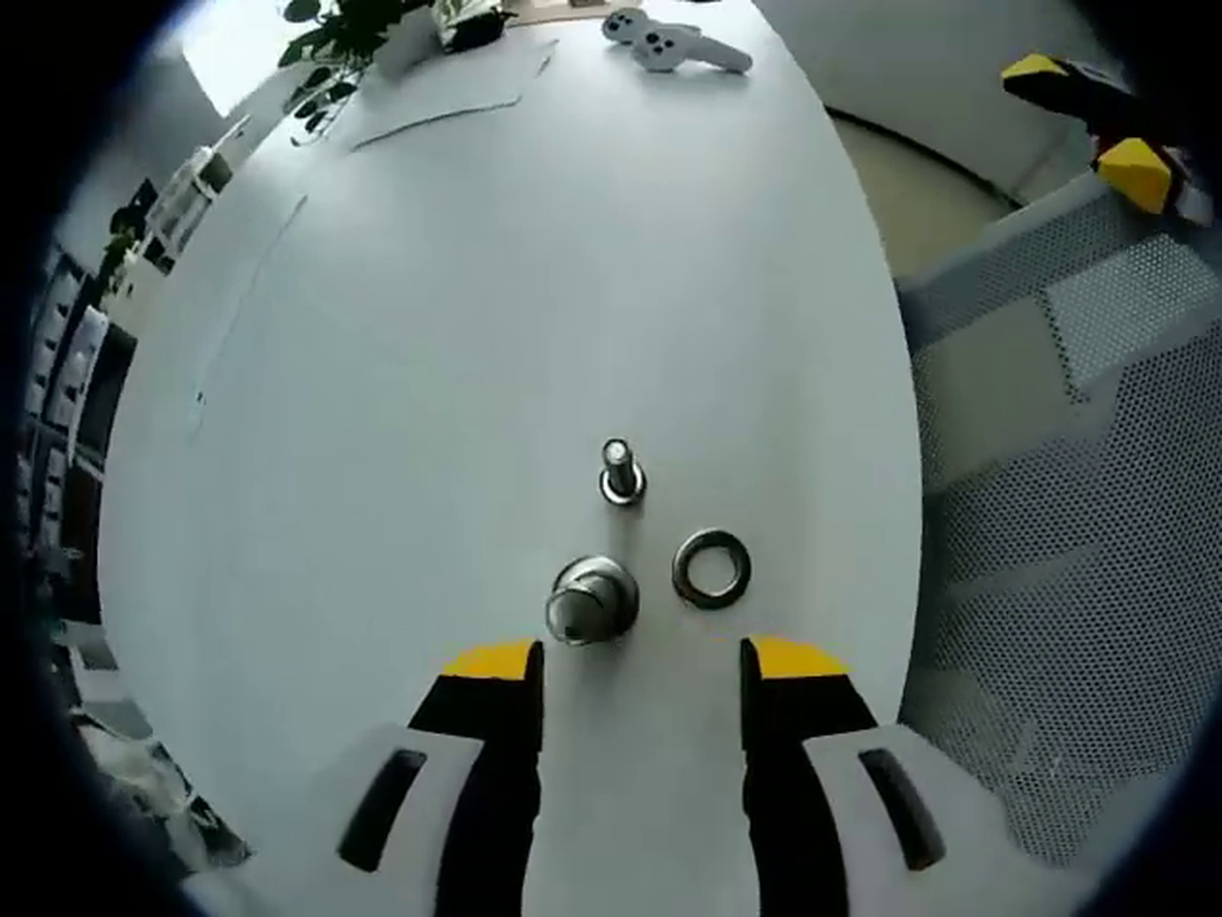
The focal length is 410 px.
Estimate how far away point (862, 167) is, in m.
1.271
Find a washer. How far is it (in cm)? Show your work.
Pixel: (707, 539)
Opposite edges: (684, 598), (740, 541)
Apparent span = sqrt((740 - 684)**2 + (598 - 541)**2) = 80 px
True span ~ 3.7 cm
Depth = focal length * true span / apparent span = 410 * 3.7 / 80 = 19.0 cm
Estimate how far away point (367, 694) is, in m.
0.162
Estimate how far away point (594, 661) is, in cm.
17.0
